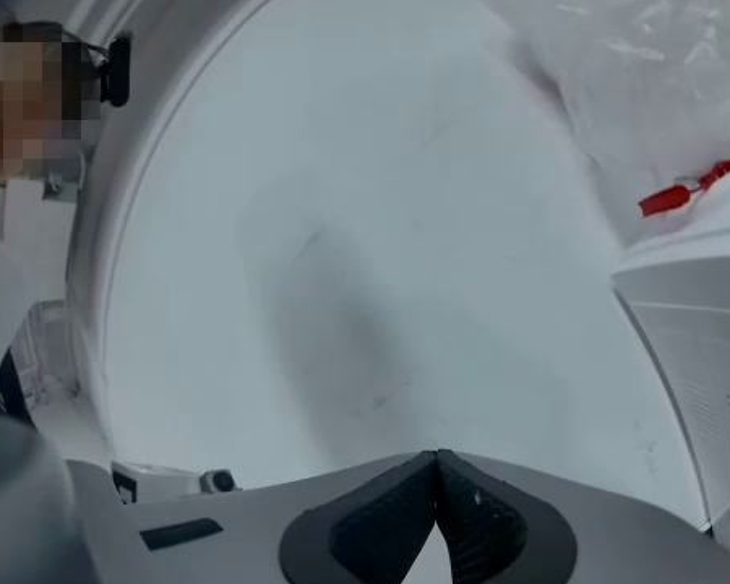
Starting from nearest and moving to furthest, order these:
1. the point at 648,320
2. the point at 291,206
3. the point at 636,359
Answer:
the point at 648,320, the point at 636,359, the point at 291,206

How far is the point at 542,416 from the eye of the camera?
26.3 centimetres

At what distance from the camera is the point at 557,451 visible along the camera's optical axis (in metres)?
0.248

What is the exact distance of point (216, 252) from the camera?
0.526m

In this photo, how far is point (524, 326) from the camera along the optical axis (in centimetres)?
28.0

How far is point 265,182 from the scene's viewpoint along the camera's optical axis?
18.35 inches

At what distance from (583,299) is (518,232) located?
128mm

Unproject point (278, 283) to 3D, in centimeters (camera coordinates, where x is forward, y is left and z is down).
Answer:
(44.7, 15.4, -1.8)

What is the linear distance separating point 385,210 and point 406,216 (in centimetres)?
3.4

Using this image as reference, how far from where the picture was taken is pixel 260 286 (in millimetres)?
467

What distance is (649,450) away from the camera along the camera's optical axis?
17.1 cm

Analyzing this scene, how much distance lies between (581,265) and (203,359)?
77.0 centimetres

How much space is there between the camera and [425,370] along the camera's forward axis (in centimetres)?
33.8

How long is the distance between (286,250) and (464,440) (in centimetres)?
43.1

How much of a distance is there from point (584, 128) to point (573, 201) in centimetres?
10.0

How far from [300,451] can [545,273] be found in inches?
21.25

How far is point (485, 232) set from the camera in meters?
0.304

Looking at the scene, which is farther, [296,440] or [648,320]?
[296,440]

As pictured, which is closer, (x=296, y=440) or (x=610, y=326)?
(x=610, y=326)

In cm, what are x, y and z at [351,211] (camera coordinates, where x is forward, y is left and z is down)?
(38.8, 2.4, -12.4)

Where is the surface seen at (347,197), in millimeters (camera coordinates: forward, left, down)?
(391, 30, -149)

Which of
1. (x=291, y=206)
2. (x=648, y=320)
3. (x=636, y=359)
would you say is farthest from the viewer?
(x=291, y=206)
